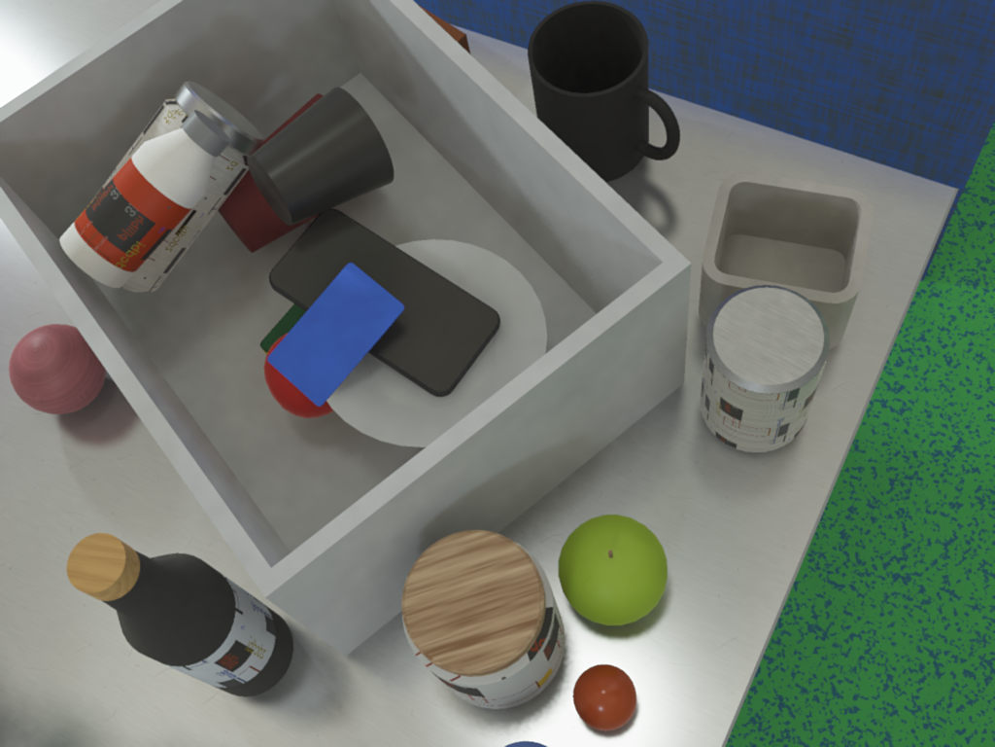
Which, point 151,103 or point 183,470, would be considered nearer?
point 183,470

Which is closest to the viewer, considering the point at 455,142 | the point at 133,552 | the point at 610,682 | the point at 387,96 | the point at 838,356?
the point at 133,552

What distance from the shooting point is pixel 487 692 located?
65.2cm

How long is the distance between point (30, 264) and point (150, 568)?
1.426 feet

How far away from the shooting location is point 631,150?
85.0 cm

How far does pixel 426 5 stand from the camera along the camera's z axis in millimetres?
1515

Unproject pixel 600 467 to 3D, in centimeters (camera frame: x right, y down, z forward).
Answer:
(7.1, 6.5, 77.8)

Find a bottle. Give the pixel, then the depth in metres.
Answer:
(186, 615), 0.604 metres

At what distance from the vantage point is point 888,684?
4.318 ft

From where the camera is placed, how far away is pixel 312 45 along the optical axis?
886 millimetres

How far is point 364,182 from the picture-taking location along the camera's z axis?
29.85 inches

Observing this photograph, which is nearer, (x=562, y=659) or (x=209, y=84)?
(x=562, y=659)

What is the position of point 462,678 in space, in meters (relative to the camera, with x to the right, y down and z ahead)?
(-0.020, 0.171, 0.628)

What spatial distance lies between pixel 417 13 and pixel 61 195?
0.303 meters

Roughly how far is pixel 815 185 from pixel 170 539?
513 mm

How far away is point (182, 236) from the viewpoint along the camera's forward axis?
789 mm

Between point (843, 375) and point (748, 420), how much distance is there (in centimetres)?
11.0

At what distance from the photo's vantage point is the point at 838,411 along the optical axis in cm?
77.3
